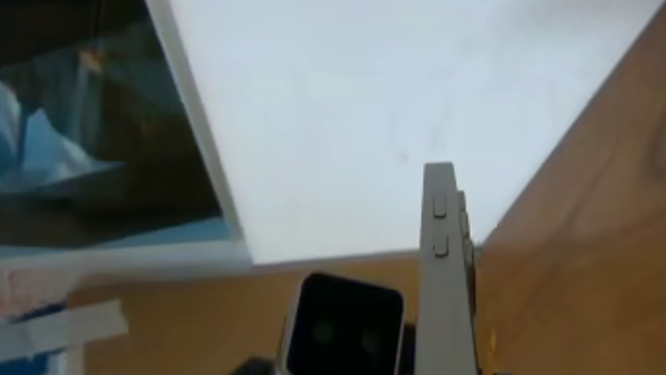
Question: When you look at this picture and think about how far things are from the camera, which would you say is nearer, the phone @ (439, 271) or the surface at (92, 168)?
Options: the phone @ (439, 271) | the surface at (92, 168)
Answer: the phone @ (439, 271)

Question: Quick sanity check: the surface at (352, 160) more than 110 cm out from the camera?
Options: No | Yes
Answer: No

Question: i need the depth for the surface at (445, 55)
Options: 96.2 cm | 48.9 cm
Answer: 48.9 cm

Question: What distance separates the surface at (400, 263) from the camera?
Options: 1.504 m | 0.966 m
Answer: 0.966 m

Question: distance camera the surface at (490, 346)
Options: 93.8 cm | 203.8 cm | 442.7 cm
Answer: 93.8 cm

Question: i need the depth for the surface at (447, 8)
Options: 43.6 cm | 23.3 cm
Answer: 43.6 cm

